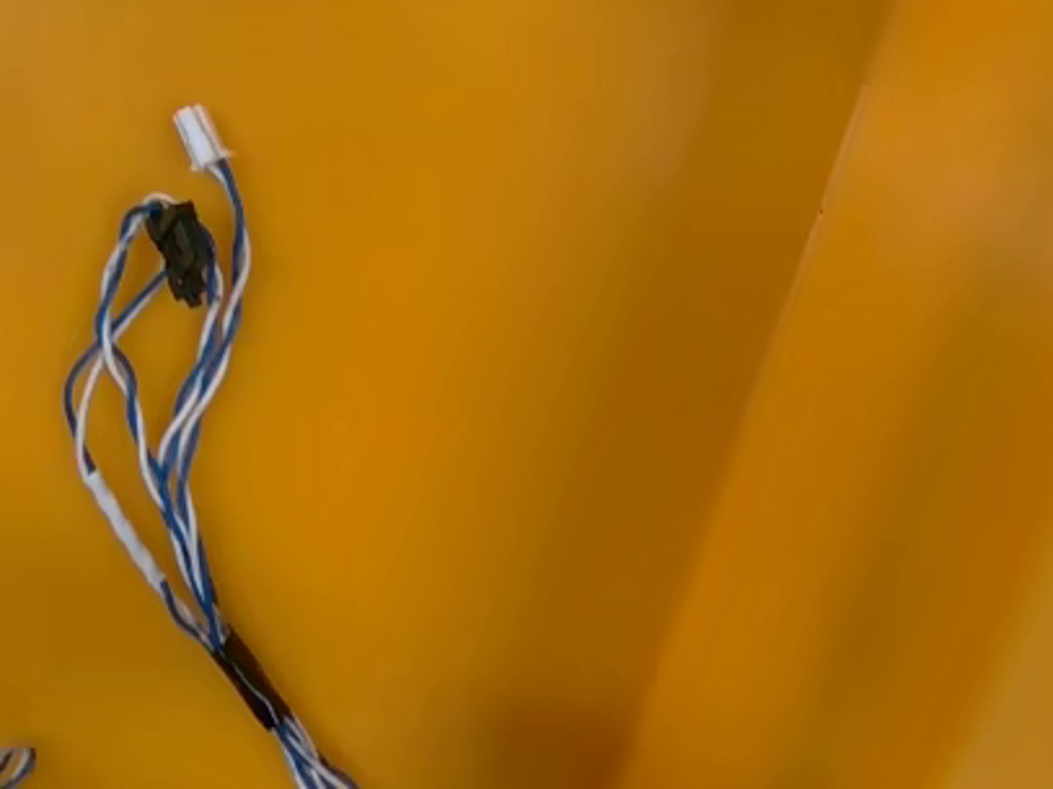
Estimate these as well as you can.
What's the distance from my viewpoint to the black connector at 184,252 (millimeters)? Maybe 143 mm.
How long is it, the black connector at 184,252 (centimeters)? About 1.4 cm, I think.
